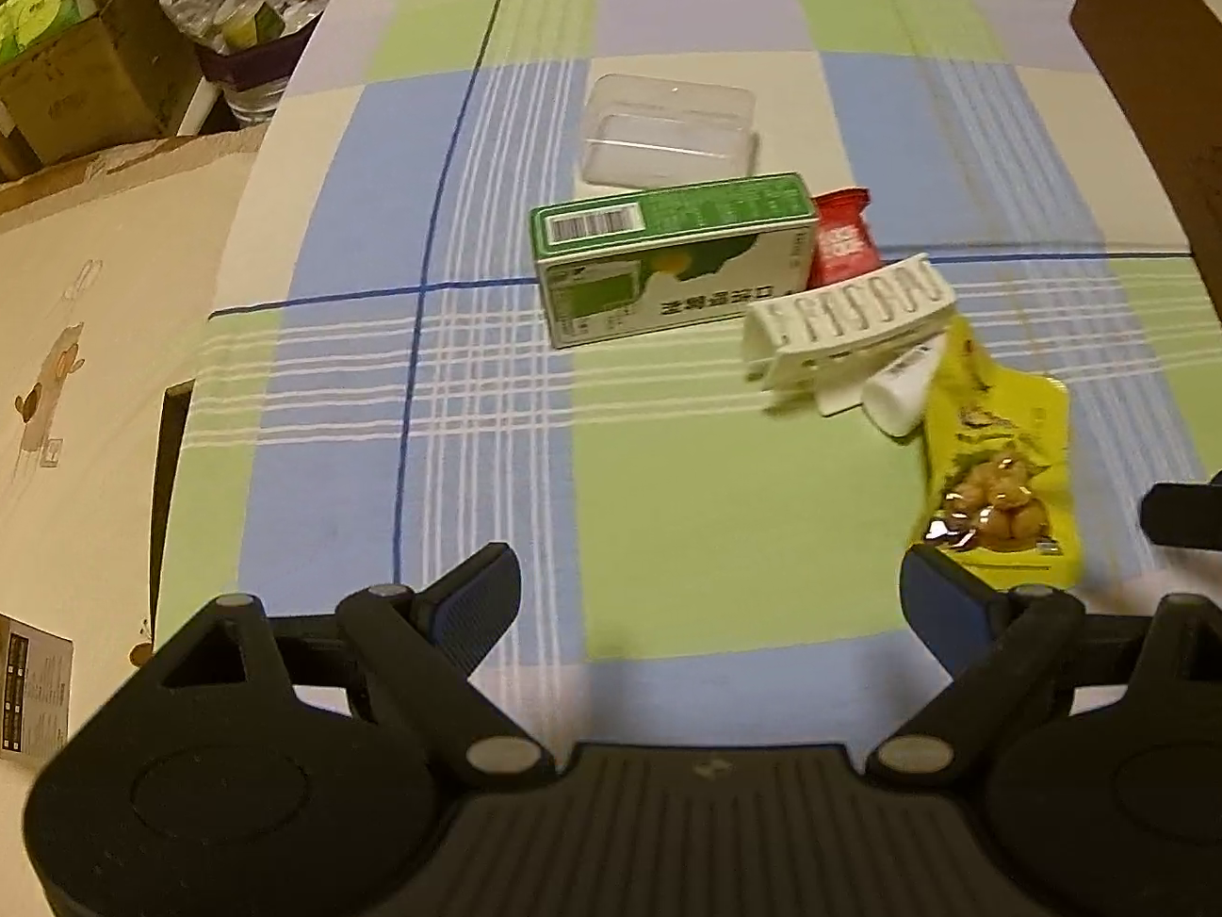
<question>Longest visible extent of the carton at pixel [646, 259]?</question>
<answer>11.2 centimeters</answer>
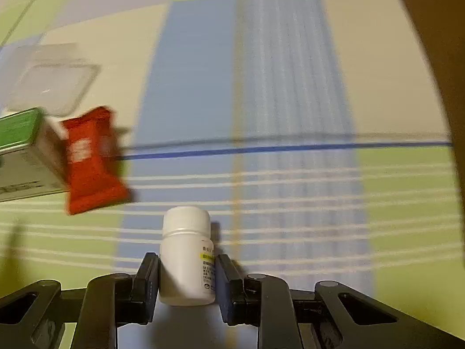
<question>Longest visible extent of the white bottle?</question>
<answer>4.3 centimeters</answer>
